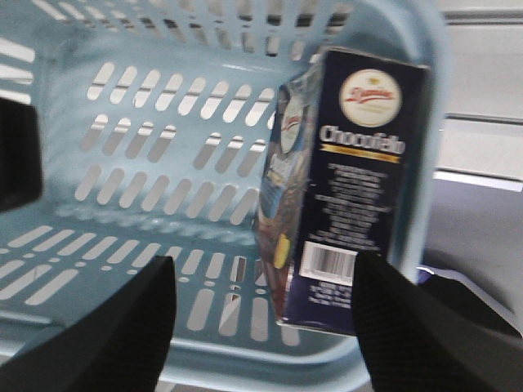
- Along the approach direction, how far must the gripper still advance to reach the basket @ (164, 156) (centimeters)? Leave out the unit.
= 19.9
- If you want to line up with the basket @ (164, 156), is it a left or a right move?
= left
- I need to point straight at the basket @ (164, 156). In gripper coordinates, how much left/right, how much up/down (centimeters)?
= 7.4 left; 2.2 down
